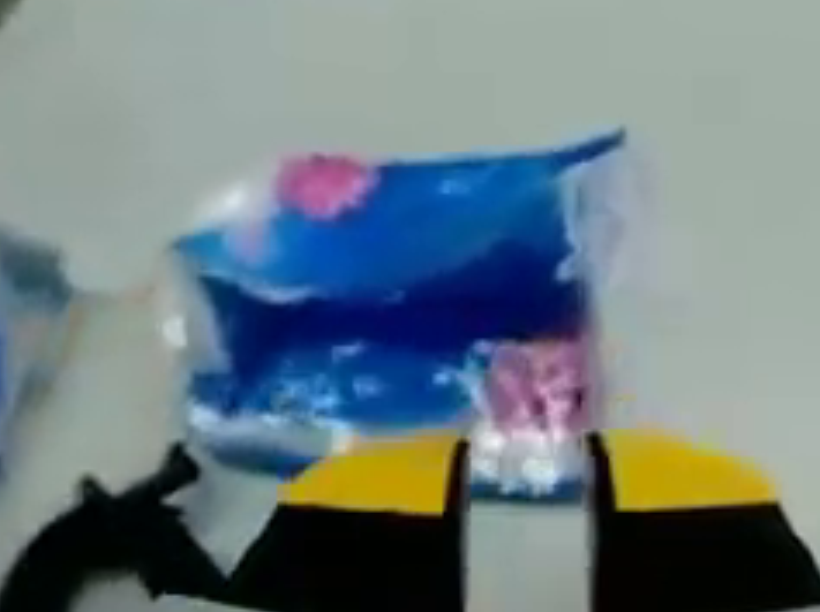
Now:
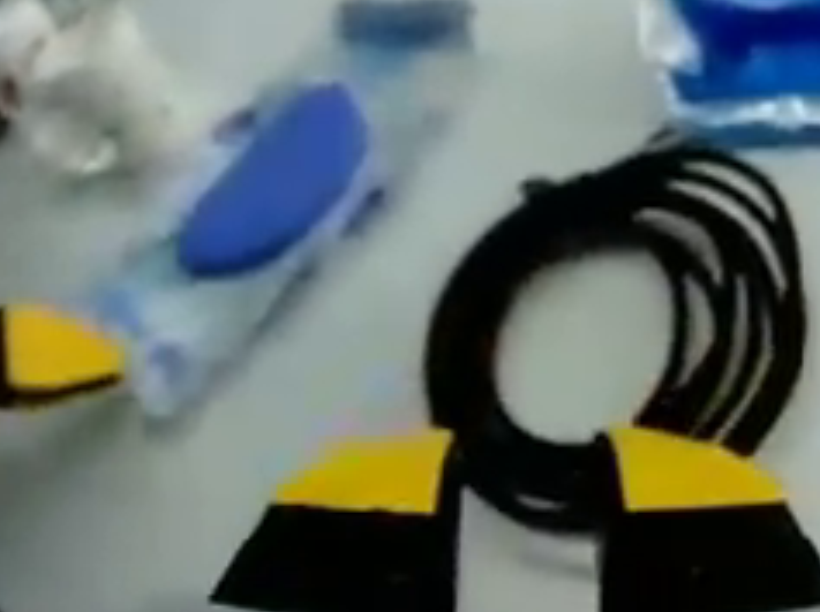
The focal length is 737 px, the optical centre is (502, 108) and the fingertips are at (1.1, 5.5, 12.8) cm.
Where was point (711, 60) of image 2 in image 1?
[238, 357]
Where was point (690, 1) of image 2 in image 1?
[216, 288]
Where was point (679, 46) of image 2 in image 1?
[205, 340]
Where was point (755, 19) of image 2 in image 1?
[281, 312]
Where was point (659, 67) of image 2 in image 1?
[188, 361]
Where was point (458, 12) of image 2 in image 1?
[51, 264]
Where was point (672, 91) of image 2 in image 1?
[194, 397]
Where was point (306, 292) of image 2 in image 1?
out of view
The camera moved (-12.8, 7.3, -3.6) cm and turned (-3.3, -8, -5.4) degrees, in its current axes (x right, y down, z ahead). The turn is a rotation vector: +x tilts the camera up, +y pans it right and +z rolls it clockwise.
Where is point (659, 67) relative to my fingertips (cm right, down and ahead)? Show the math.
Same point in image 1: (188, 361)
Lens distortion: too large to triangulate
Estimated depth ~ 24.9 cm
Right of the camera = (x - centre x) * depth / focal length = (659 - 502) * 24.9 / 737 = 5.3 cm
Down from the camera = (y - centre y) * depth / focal length = (67 - 108) * 24.9 / 737 = -1.4 cm
Offset = (right, down, depth) - fingertips = (5.3, -1.4, 24.9) - (1.1, 5.5, 12.8) = (4.2, -6.9, 12.1) cm
Between the fingers? no
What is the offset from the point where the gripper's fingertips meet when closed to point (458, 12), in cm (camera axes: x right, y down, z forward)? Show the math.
Same point in image 1: (51, 264)
Lens distortion: too large to triangulate
Estimated depth ~ 31.0 cm
Right of the camera = (x - centre x) * depth / focal length = (458 - 502) * 31.0 / 737 = -1.9 cm
Down from the camera = (y - centre y) * depth / focal length = (12 - 108) * 31.0 / 737 = -4.0 cm
Offset = (right, down, depth) - fingertips = (-1.9, -4.0, 31.0) - (1.1, 5.5, 12.8) = (-3.0, -9.5, 18.2) cm
Between the fingers? no
